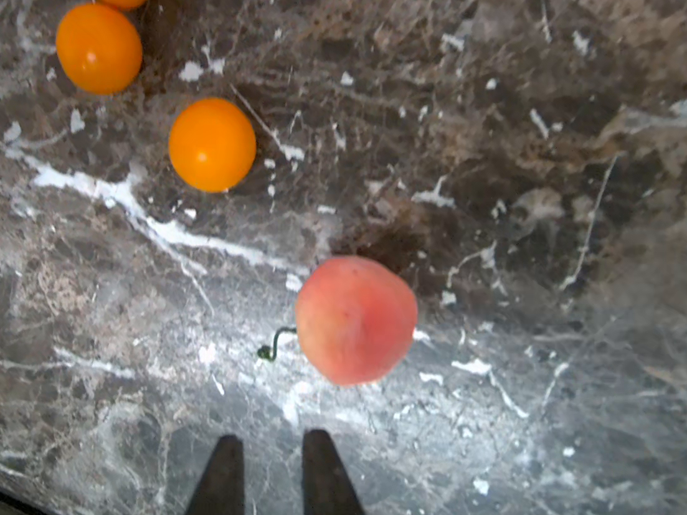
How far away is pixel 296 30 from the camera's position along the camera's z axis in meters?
0.161

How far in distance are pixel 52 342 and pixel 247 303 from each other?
0.360 feet

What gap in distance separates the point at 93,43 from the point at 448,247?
6.10 inches

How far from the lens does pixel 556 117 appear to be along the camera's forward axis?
158 mm

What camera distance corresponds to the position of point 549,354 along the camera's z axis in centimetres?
17.1

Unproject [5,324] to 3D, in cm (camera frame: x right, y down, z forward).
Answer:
(-17.8, 3.4, 19.8)

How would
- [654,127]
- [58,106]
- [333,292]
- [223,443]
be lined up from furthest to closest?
[58,106] → [654,127] → [333,292] → [223,443]

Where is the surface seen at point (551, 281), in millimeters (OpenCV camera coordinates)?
(72, 7, 166)

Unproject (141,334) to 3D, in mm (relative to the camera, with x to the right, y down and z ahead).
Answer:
(-96, 34, 189)

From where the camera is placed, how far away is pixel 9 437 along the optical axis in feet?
0.683

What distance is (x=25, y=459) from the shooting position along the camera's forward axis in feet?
0.684

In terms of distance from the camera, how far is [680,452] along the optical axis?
0.171 m

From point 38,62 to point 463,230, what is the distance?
20.6 centimetres

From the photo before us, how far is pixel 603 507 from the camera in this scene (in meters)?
0.177

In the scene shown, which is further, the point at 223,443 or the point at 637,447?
the point at 637,447

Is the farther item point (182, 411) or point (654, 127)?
point (182, 411)

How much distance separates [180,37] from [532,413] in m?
0.198

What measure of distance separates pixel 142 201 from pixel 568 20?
178 millimetres

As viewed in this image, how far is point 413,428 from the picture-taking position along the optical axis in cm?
18.1

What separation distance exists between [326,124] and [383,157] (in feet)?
0.084

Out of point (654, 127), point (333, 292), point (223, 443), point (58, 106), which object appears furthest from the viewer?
point (58, 106)

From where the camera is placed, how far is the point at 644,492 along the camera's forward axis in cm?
17.5
